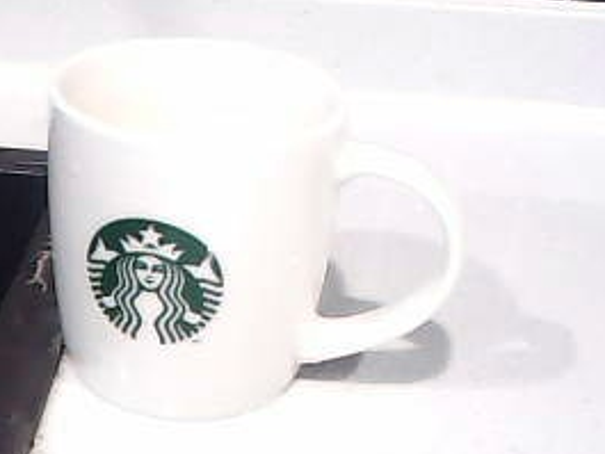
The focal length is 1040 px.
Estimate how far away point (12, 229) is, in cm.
44.0
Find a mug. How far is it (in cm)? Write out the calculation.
Pixel: (188, 229)
Edge pixels: (51, 230), (462, 230)
Span in pixels = 462 − 51 = 411 px
Real span ≈ 11.6 cm
Distance from the camera = focal length × real span ÷ span in pixels = 1040 × 11.6 ÷ 411 = 29.4 cm
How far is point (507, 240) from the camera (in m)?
0.42
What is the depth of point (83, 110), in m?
0.30
